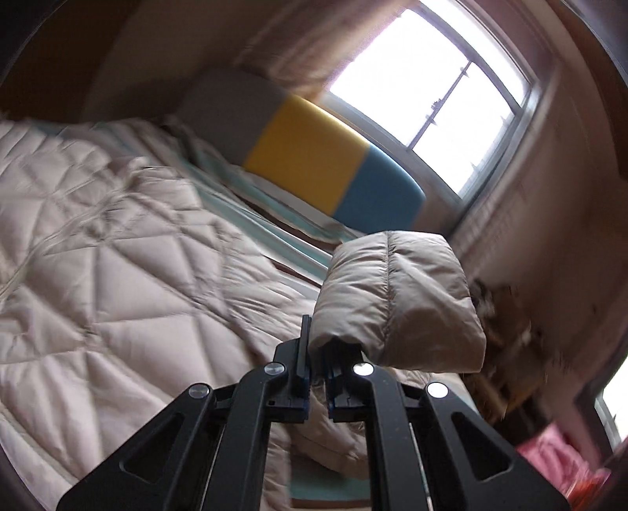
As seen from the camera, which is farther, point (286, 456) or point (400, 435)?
point (286, 456)

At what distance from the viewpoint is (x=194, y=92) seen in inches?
26.08

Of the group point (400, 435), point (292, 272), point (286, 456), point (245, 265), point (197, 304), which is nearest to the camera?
point (400, 435)

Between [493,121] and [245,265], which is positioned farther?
[493,121]

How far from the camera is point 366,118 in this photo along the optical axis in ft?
3.578

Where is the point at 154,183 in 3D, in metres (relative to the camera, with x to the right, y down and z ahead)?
(-0.205, -0.103, 0.250)

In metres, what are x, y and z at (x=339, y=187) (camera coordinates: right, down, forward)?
(0.099, -0.290, 0.896)

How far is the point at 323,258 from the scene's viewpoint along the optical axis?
0.621 metres

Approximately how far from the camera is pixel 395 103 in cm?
106.9

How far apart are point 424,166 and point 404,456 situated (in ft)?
4.792

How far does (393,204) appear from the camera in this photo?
0.982 meters

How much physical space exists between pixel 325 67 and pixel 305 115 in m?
0.329

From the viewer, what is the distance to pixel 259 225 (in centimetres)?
52.2

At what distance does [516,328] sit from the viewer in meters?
1.248

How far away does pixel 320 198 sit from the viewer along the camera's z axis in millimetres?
891

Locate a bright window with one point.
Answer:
[432,90]

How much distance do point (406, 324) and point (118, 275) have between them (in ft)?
0.603

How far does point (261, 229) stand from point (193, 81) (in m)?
0.726
